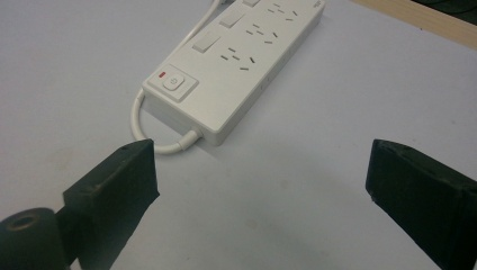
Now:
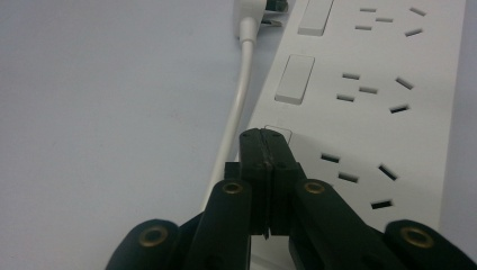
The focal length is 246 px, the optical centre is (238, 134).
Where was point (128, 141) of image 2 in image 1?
[130, 26]
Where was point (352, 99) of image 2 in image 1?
[252, 34]
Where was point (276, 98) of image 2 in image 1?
[220, 22]
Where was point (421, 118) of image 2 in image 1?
[274, 47]
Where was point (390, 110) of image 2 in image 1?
[265, 42]
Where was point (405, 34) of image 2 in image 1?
[286, 19]
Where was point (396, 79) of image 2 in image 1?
[273, 32]
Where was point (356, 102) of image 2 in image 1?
[252, 35]
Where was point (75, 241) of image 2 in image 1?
[79, 62]
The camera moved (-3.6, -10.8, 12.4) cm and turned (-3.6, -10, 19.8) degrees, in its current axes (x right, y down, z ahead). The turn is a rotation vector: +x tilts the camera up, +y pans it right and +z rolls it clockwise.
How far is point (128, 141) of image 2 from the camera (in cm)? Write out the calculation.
Same point in image 1: (130, 26)
Lens distortion: small
Without the rotation = (130, 26) rotated by (3.6, 10, -19.8) degrees = (145, 50)
Disparity in y = 50 - 141 = -91 px
Pixels from centre = 50 - 134 = -84 px
Depth = (focal length × move down - pixels from centre × move ahead) / disparity = (246 × (-10.8) - (-84) × 12.4) / (-91) = (-2656.8 - (-1041.6)) / (-91) = -1615.2 / (-91) = 17.7 cm
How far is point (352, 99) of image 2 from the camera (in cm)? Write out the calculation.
Same point in image 1: (252, 34)
Lens distortion: small
Without the rotation = (252, 34) rotated by (3.6, 10, -19.8) degrees = (257, 8)
Disparity in x = 257 - 352 = -95 px
Pixels from centre = 257 - 238 = 19 px
Depth = (focal length × move right - pixels from centre × move ahead) / disparity = (246 × (-3.6) - 19 × 12.4) / (-95) = (-885.6 - 235.6) / (-95) = -1121.2 / (-95) = 11.8 cm
